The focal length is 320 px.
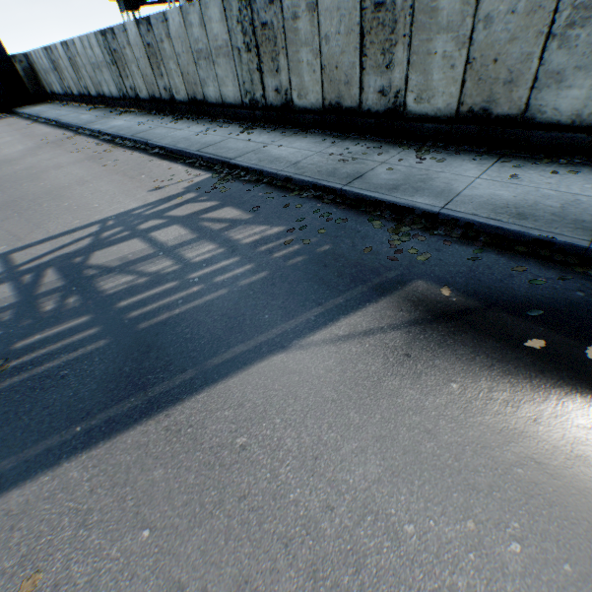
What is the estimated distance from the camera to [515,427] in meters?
2.62

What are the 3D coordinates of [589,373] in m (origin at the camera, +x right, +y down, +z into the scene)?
(2.65, 0.70, 2.90)

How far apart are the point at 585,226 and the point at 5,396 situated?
7408 millimetres

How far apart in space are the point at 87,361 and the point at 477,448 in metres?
4.11

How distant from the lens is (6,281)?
17.5 feet

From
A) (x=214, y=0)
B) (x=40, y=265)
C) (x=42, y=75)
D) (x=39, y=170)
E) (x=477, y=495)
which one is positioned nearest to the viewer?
(x=477, y=495)

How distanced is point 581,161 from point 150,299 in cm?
764

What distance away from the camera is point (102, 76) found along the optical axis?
17.4m

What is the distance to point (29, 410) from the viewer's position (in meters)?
3.30

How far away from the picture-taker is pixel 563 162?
5692 mm

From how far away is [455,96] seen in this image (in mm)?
6531

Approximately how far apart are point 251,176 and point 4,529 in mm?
7153

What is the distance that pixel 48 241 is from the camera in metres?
6.30

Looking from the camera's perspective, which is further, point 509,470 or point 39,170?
point 39,170

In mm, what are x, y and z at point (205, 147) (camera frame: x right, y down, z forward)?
(-2772, -4547, 9510)

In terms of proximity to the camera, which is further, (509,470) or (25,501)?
(25,501)

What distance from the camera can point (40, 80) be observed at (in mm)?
25868

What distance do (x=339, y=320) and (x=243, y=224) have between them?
3074 millimetres

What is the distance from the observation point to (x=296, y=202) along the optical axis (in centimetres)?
630

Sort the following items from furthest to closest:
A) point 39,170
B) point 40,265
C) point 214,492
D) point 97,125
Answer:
point 97,125 → point 39,170 → point 40,265 → point 214,492

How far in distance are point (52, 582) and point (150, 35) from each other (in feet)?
54.8

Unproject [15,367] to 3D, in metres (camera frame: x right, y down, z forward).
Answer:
(-3.40, 0.87, 3.78)

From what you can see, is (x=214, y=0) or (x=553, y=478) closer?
(x=553, y=478)
